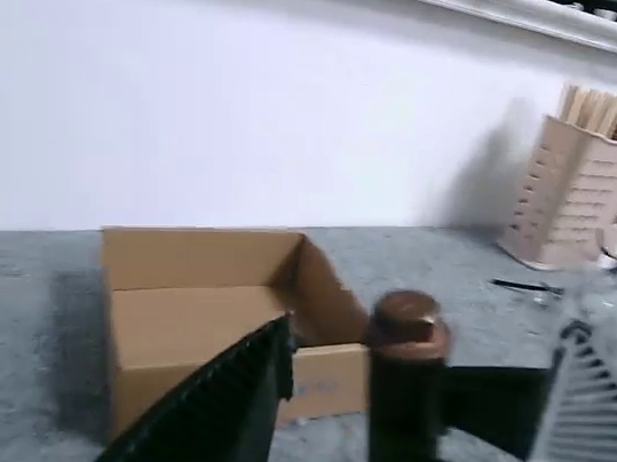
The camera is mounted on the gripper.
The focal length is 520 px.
estimated 3D distance, the surface at (287, 64) to the surface at (588, 229): 39.2 centimeters
farther from viewpoint the surface at (287, 64) vs the surface at (588, 229): the surface at (588, 229)
point-to-point distance the surface at (263, 320)–the surface at (599, 180): 41.7 centimeters
